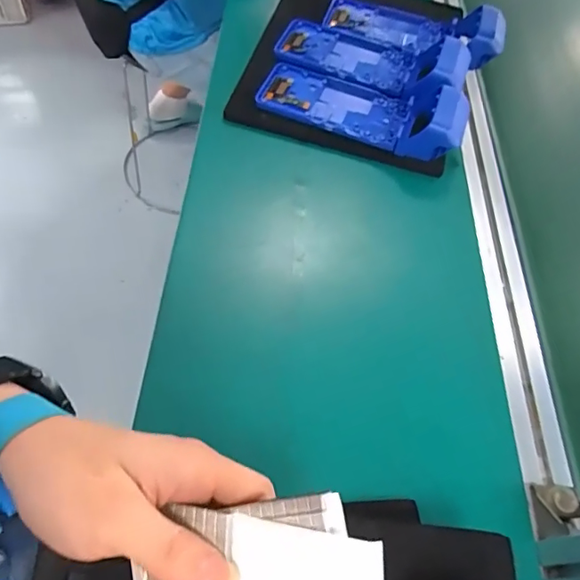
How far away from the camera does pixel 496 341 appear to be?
44.8cm

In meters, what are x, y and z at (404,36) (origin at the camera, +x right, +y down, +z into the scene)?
(0.151, -0.335, 0.661)

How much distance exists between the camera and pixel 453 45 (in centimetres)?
58.1

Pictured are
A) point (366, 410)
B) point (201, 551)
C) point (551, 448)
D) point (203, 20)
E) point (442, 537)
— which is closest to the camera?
point (201, 551)

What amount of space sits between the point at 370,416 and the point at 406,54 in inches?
17.78

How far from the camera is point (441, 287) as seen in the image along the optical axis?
507mm

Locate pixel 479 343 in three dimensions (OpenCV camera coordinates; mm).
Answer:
(175, 50, 462)

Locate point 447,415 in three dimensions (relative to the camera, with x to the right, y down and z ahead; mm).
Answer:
(140, 113, 448)

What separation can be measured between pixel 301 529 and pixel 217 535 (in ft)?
0.136

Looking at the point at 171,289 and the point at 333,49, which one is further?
the point at 333,49

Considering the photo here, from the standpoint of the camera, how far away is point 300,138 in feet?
1.833

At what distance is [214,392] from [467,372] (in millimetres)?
244

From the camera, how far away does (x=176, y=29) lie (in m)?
0.971

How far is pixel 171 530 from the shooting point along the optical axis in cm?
21.8

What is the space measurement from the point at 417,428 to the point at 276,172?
30.2cm

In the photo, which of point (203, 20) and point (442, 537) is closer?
point (442, 537)

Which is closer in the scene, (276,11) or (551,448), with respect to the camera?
(551,448)

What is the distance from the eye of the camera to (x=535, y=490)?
0.372 metres

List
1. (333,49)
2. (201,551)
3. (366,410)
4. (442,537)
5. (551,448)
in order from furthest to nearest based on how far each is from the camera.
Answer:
(333,49) → (366,410) → (551,448) → (442,537) → (201,551)

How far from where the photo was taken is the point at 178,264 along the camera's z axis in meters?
0.491

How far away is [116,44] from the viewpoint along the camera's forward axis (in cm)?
101.3

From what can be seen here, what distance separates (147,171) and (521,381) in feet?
4.593

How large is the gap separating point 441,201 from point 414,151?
0.061m
